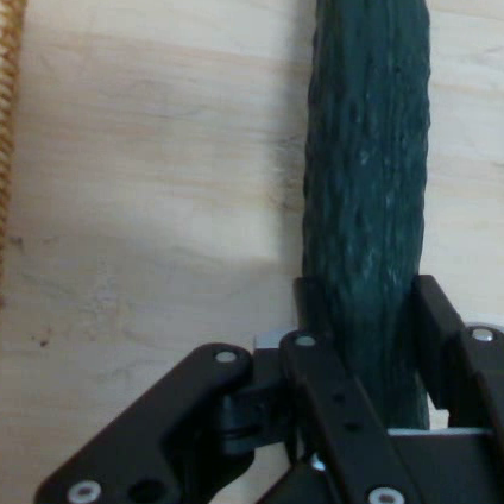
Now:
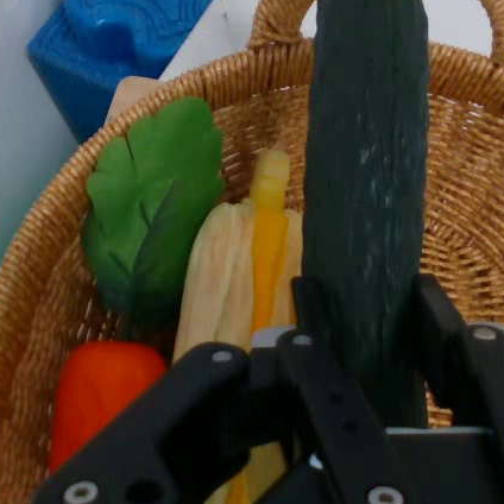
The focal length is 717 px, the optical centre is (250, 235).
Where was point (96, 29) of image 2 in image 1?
out of view
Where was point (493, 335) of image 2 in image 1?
on the gripper
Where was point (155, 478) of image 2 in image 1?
on the gripper
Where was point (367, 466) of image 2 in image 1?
on the gripper
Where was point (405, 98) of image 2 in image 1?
moved
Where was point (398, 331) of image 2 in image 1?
moved
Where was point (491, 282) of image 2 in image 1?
out of view
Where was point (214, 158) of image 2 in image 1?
out of view
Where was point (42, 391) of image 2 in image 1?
out of view
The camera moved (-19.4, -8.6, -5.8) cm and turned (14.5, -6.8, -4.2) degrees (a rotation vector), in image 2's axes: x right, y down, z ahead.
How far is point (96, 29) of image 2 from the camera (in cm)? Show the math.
In image 1: out of view, so can't triangulate
Estimated depth ≈ 54.4 cm
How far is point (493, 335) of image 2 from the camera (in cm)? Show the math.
In image 1: it moves with the camera, so can't triangulate
Estimated depth ≈ 14.8 cm
